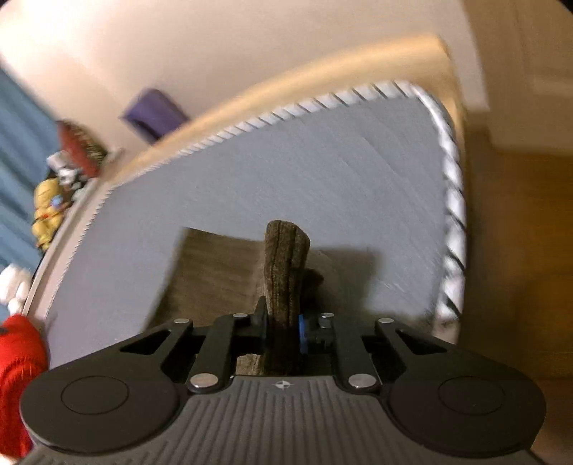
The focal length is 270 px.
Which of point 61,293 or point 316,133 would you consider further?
point 61,293

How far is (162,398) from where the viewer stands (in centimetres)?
4.8

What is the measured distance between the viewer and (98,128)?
110.6cm

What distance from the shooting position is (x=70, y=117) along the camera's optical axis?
0.96 m

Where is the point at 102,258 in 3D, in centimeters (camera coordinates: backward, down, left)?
(-65.1, 4.7, 53.5)

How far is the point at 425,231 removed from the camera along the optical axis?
0.620ft

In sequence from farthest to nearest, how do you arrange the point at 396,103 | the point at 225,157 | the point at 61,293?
1. the point at 61,293
2. the point at 225,157
3. the point at 396,103

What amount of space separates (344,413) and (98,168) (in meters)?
1.54

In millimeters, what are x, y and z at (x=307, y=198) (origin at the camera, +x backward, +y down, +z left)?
(-279, -46, -23)

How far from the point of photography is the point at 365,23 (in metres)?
0.54

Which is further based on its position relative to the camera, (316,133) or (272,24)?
(272,24)

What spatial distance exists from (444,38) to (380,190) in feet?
2.16

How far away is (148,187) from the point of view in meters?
0.70

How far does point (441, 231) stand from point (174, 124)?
1.22 meters

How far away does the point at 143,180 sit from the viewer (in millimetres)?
791

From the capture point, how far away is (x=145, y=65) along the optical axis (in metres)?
0.89

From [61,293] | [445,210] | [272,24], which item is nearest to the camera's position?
[445,210]

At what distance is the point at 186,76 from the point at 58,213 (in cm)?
102.7

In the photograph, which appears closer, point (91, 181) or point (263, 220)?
point (263, 220)

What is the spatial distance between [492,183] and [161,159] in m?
1.00

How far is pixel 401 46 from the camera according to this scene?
0.27 meters

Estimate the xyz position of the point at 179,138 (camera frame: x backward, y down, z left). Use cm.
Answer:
(-63.6, -27.4, 28.3)

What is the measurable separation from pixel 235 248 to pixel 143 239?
0.32 meters
